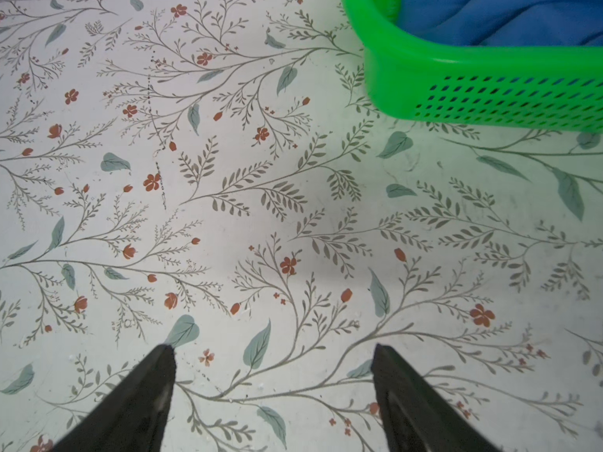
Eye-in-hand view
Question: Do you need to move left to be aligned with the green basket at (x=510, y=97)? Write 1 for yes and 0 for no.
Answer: 0

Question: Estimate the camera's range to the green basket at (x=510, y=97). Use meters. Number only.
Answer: 0.169

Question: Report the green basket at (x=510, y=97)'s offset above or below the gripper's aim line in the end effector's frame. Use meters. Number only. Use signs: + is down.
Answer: -0.073

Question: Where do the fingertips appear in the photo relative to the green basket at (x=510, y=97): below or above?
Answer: below

